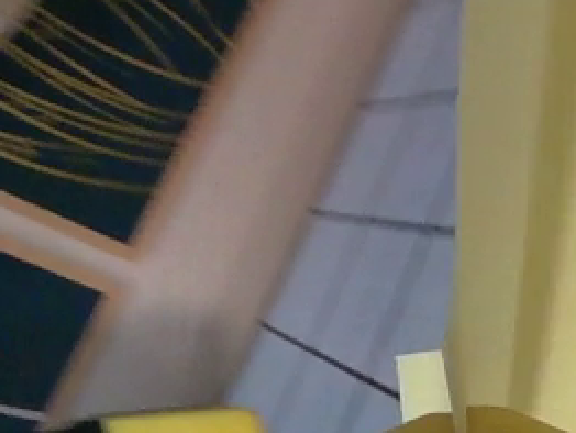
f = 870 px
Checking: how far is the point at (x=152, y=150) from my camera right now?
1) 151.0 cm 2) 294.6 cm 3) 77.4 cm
3
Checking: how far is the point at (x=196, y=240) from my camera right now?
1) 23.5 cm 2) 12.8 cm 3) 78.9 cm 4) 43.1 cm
3
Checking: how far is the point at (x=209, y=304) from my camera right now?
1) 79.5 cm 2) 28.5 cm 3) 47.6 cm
1
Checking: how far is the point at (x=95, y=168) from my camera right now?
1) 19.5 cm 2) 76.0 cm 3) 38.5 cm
2
